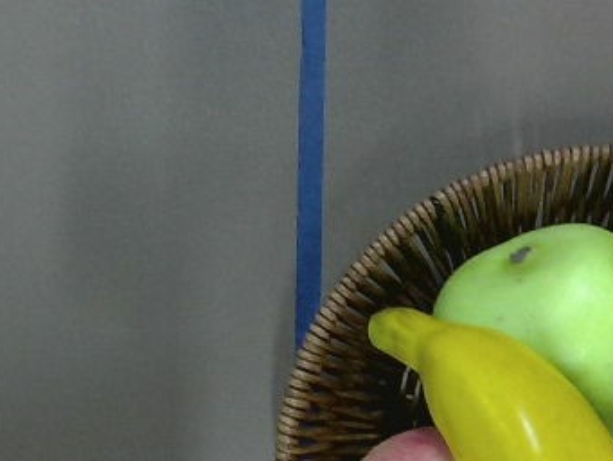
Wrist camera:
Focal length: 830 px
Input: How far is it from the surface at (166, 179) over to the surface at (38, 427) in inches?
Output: 4.4
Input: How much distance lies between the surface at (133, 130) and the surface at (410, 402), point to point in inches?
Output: 6.0
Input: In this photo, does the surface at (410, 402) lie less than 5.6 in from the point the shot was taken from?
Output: Nope.
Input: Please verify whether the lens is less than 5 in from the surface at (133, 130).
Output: Nope.
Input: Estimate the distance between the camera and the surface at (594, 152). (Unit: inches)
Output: 11.7
